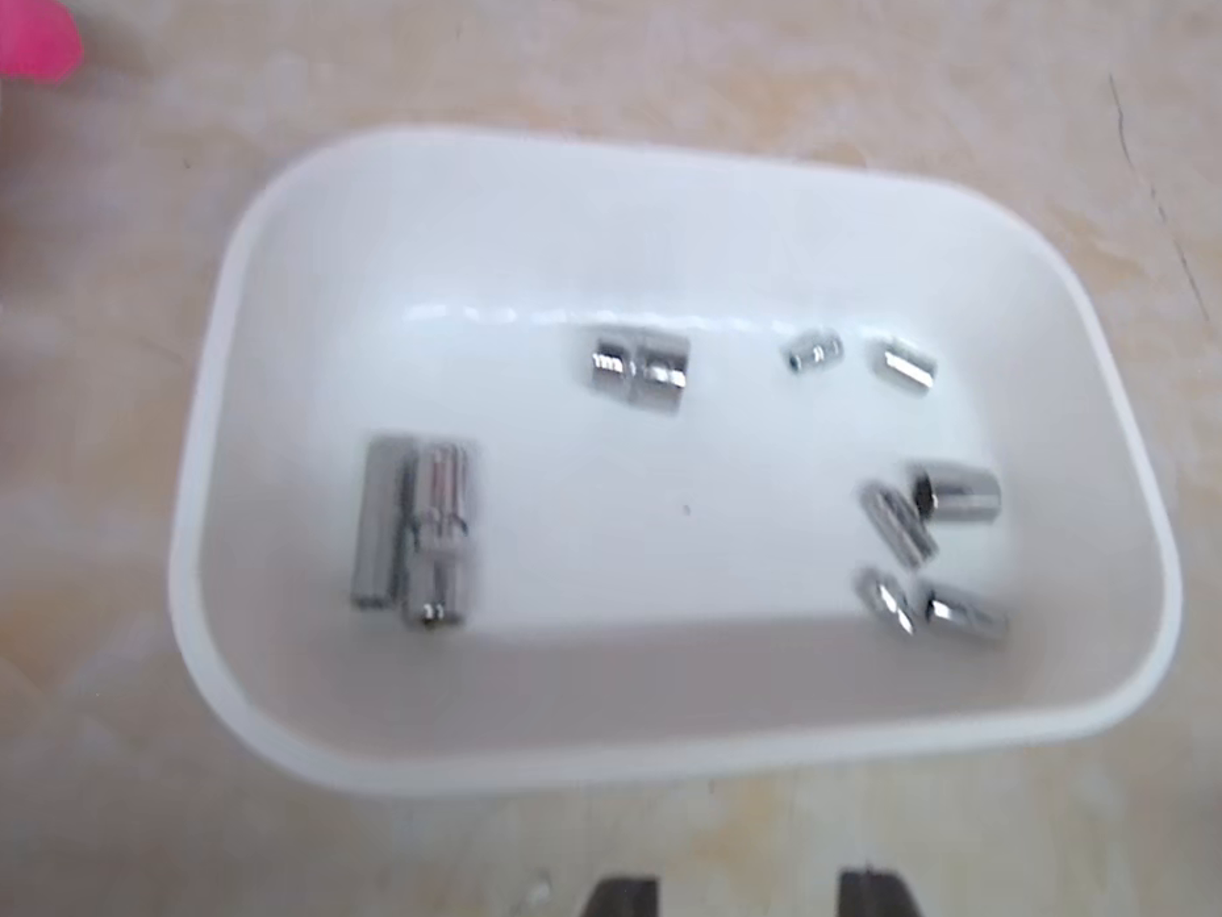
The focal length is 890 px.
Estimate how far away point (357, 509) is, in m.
0.255
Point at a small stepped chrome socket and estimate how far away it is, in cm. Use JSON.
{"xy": [908, 369], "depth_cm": 32.2}
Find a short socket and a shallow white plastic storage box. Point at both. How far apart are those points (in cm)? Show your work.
Short socket: pixel (891, 511), depth ≈ 29.4 cm
Shallow white plastic storage box: pixel (671, 642), depth ≈ 26.3 cm
Offset in the image plane ≈ 7.8 cm
Depth offset = 29.4 - 26.3 = 3.1 cm
Total distance = √(offset in the image plane² + depth offset²) = √(7.8² + 3.1²) = 8.4 cm
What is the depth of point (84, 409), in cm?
25.1
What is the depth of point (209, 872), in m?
0.210
